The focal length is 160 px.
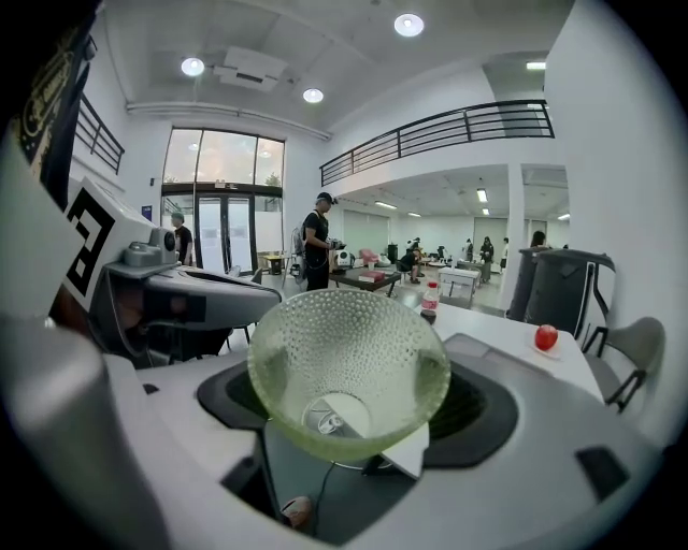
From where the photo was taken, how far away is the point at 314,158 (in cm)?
500.5

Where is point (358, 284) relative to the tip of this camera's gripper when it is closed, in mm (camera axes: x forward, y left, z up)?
(1389, -98, -67)

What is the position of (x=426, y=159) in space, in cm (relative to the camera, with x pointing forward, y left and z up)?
(262.7, -150.8, 217.7)

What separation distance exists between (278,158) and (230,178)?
1713mm

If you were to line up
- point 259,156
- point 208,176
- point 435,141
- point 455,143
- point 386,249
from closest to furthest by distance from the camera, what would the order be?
1. point 455,143
2. point 435,141
3. point 208,176
4. point 259,156
5. point 386,249

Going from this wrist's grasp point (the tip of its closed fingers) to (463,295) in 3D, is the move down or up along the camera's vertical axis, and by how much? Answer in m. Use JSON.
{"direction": "down", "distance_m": 0.447}

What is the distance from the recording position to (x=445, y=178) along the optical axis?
9.935 feet

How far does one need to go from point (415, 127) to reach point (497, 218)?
156.17 inches

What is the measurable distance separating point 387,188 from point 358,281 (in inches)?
146.50

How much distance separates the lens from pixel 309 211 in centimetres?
527.4

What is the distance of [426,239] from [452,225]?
1151 millimetres

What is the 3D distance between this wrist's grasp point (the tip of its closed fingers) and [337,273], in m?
1.706

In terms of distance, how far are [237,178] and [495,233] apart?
819.7 centimetres

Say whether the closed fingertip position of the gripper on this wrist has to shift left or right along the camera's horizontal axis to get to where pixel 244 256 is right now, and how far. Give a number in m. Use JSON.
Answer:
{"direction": "left", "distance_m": 3.101}

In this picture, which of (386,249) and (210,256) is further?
(386,249)

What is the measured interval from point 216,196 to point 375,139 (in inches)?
177.94

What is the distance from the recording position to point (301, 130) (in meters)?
4.327

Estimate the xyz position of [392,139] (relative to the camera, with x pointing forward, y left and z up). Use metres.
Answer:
(3.089, -1.022, 3.062)

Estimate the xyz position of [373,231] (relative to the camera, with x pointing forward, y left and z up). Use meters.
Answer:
(6.757, -1.056, 1.688)

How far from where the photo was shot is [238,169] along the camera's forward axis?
3.728 m

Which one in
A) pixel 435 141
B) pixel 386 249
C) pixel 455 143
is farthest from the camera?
pixel 386 249

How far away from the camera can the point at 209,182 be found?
3275 millimetres

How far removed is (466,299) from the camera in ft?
9.098

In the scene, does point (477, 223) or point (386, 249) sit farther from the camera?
point (386, 249)

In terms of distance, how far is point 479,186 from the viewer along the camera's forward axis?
116.54 inches

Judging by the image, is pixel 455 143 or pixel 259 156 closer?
pixel 455 143

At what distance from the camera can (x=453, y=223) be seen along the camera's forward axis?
524.4 centimetres
